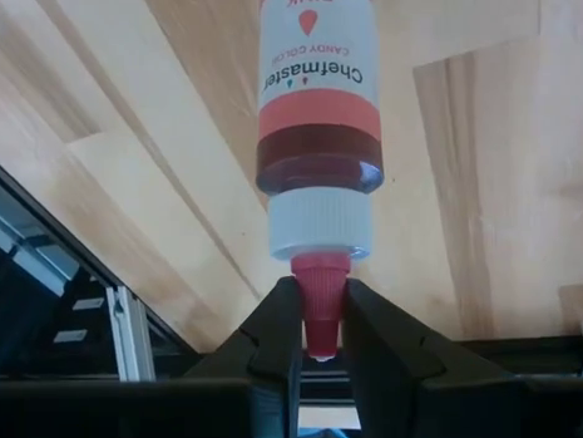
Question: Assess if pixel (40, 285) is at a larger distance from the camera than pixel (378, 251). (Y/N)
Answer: Y

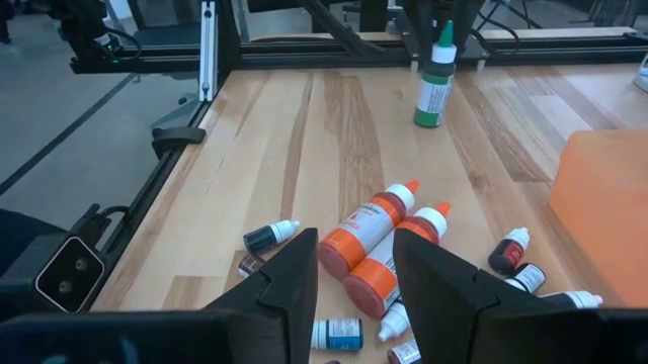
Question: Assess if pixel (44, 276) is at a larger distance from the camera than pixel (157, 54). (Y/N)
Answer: N

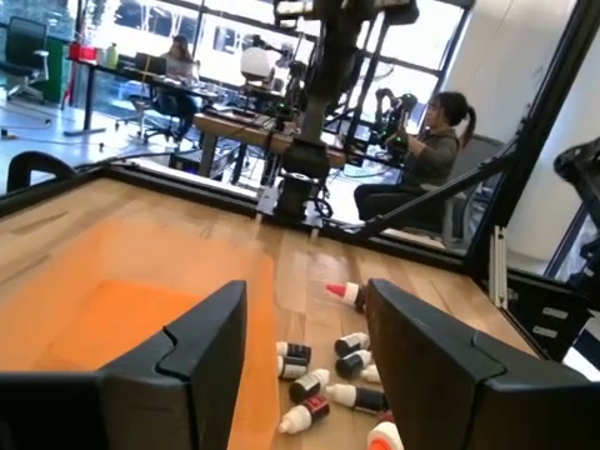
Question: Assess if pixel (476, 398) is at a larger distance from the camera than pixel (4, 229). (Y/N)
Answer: N

